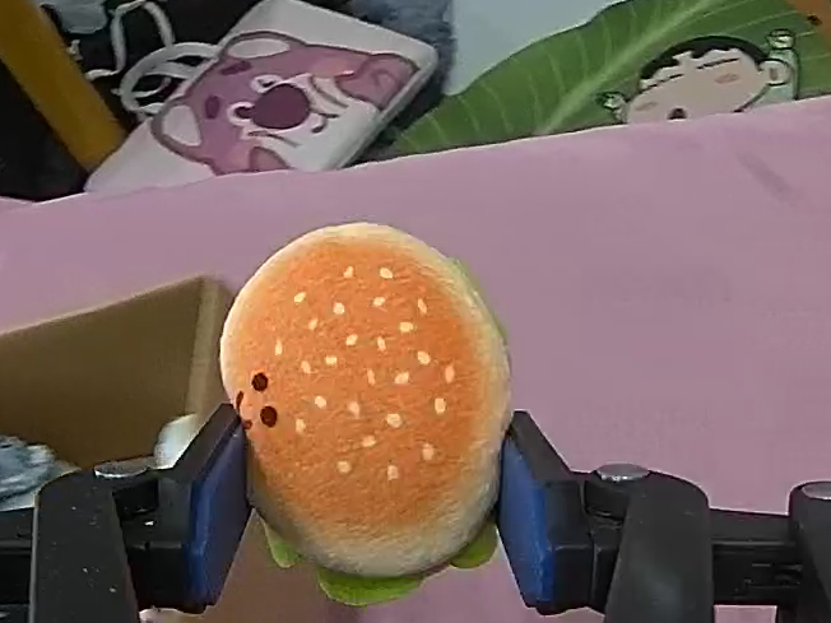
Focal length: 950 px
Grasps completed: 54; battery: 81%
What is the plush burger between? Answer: The plush burger is between the two gripper jaws.
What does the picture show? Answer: A gripper holds a plush burger above a pink surface, with a cardboard box to the left and cartoon-printed items in the background.
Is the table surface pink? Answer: Yes, it's pink.
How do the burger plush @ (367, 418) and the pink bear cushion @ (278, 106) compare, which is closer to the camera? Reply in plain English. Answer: It's the burger plush.
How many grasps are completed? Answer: 54 grasps have been completed.
